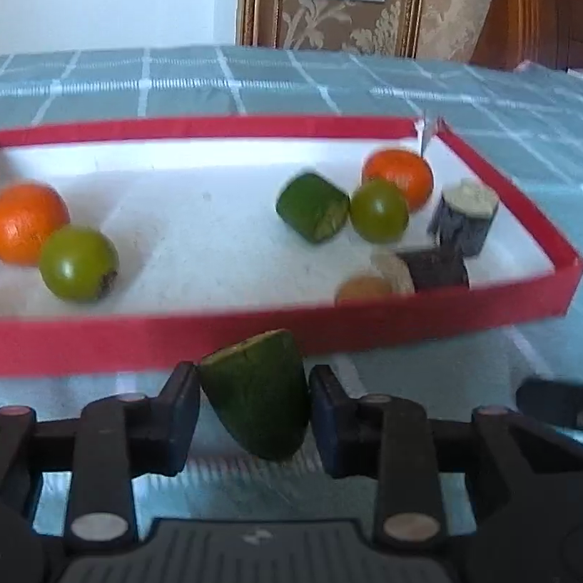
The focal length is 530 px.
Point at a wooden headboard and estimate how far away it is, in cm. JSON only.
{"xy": [569, 4], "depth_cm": 109.1}
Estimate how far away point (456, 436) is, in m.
0.091
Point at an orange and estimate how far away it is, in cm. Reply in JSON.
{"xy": [26, 214], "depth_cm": 23.0}
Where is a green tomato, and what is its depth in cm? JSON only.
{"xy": [78, 259], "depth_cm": 21.4}
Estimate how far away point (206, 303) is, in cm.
23.9
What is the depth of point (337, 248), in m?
0.285
